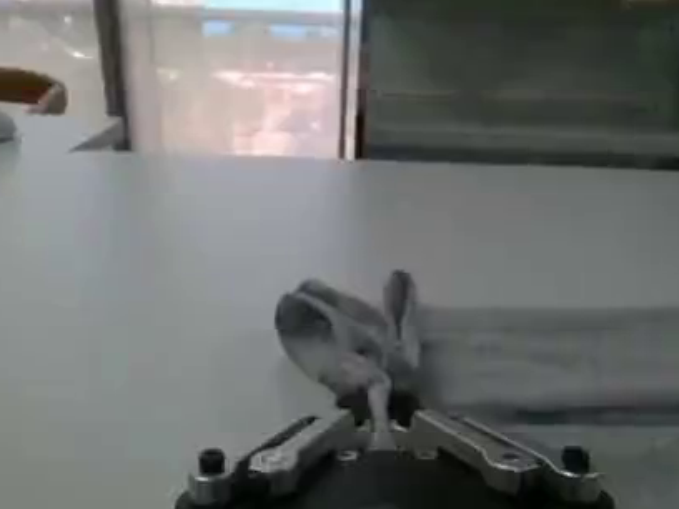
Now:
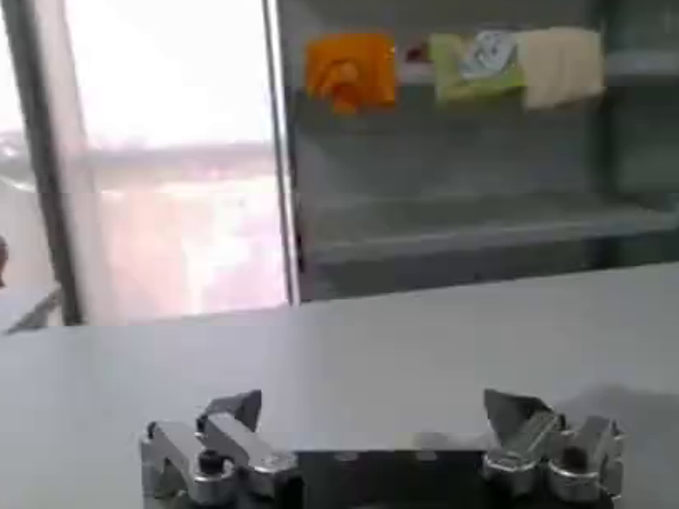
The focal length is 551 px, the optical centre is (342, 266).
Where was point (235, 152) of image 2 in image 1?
[303, 21]
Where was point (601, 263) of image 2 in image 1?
hidden
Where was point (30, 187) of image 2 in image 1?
[93, 35]
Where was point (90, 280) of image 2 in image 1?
[144, 139]
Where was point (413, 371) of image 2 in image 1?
[474, 228]
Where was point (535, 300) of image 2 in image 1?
[606, 188]
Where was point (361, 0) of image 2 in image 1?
out of view
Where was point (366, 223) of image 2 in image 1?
[430, 112]
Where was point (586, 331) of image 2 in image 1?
[660, 220]
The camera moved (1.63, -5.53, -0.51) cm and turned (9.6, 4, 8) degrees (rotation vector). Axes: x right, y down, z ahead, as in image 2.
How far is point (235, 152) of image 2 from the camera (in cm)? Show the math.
Match in image 1: (303, 21)
Lens distortion: small
Corrected for the turn = (303, 21) rotated by (-9.6, -4, -8) degrees = (241, 133)
Shift in y = 133 - 152 = -19 px
Pixels from centre = 133 - 266 = -133 px
Depth = (focal length × move down - pixels from centre × move ahead) / shift = (551 × (-5.53) - (-133) × (-0.51)) / (-19) = (-3047.03 - 67.83) / (-19) = -3114.86 / (-19) = 163.9 cm
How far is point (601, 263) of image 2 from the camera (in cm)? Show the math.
Match in image 1: hidden, so can't triangulate
Depth by eye ≈ 164.0 cm
